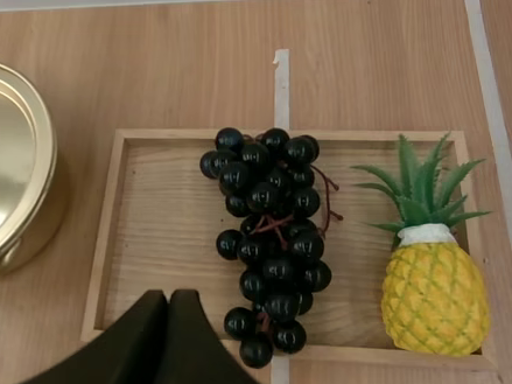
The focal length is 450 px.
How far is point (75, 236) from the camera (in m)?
0.355
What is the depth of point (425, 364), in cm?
27.1
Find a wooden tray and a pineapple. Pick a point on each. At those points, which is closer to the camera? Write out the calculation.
Wooden tray: at (165, 216), depth ≈ 34.2 cm
Pineapple: at (434, 304), depth ≈ 24.3 cm
Depths: 24.3 < 34.2
Answer: pineapple
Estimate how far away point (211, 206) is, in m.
0.340
